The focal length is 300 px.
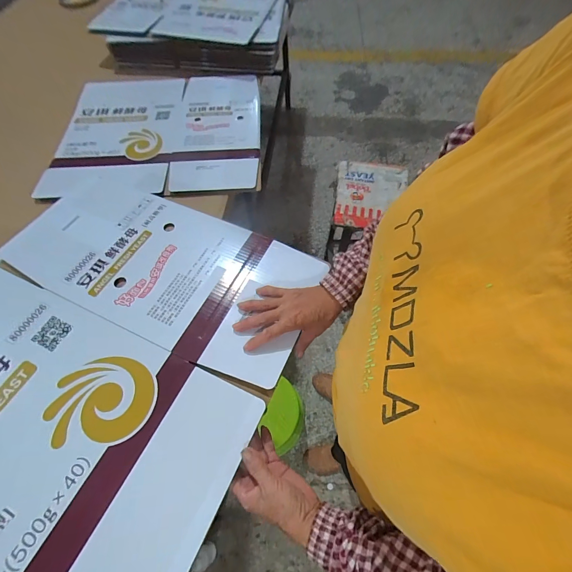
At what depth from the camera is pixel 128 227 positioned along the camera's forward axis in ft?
1.787

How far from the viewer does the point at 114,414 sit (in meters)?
0.390

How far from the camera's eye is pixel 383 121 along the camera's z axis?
1973 mm

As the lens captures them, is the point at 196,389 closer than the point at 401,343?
No

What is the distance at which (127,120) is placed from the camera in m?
0.926

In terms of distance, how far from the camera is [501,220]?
0.485 feet

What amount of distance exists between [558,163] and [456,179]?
57 mm

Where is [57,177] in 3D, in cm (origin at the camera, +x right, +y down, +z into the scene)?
(-61.6, -29.2, 79.9)

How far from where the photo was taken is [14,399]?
39.9 cm

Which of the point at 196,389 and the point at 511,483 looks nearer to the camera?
the point at 511,483

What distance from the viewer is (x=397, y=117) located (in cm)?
198.5

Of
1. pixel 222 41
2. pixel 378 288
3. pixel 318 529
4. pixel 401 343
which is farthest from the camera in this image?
pixel 222 41

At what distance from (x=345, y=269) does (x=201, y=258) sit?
9.93 inches

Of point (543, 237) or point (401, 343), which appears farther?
point (401, 343)

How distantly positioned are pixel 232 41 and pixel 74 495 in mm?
1291

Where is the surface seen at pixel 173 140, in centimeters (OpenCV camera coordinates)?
(-32.9, -42.5, 86.7)

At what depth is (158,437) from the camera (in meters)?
0.381

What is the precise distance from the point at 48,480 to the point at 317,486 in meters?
0.924

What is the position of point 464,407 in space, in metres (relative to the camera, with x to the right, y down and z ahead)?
(0.077, 0.052, 0.128)

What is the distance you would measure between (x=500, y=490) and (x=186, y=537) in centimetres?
34.4

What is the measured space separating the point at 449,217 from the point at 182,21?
1335 mm

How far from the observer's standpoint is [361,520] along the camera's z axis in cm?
31.4

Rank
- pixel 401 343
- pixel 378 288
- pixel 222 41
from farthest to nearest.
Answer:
1. pixel 222 41
2. pixel 378 288
3. pixel 401 343
